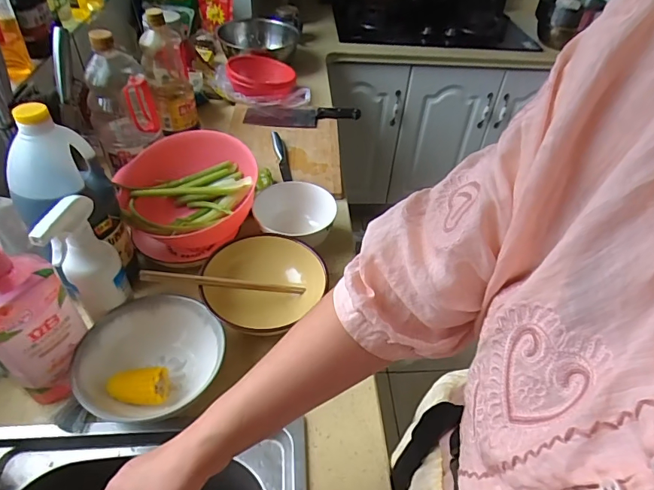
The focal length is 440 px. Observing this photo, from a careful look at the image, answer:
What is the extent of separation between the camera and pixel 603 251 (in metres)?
0.201

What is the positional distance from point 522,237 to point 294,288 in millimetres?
459

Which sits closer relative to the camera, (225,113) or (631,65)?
(631,65)

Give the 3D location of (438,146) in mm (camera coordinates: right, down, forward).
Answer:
(489, -435, 1910)

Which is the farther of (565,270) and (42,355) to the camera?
(42,355)

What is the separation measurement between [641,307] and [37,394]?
620mm

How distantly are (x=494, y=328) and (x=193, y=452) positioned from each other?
9.65 inches

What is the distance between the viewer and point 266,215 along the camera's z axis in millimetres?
740

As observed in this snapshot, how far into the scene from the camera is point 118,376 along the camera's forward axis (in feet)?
1.773

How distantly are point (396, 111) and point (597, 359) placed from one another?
4.892 ft

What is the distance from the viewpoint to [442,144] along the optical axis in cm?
190.9

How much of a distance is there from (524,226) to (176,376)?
49.0 cm

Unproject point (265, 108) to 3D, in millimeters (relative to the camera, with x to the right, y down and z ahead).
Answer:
(-143, -318, 1017)

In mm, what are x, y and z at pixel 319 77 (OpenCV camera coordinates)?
(-20, -462, 1204)

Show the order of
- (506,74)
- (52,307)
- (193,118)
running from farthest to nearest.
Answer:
(506,74)
(193,118)
(52,307)

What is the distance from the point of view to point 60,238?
48.0cm

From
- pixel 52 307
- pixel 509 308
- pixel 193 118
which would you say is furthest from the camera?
pixel 193 118

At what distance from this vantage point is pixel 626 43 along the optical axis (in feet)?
0.623

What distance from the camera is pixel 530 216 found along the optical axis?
0.237 metres

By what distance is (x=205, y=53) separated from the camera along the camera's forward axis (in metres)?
1.108

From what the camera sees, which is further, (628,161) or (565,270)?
(565,270)

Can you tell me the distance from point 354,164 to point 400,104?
34.8 cm

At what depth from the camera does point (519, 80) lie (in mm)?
1508
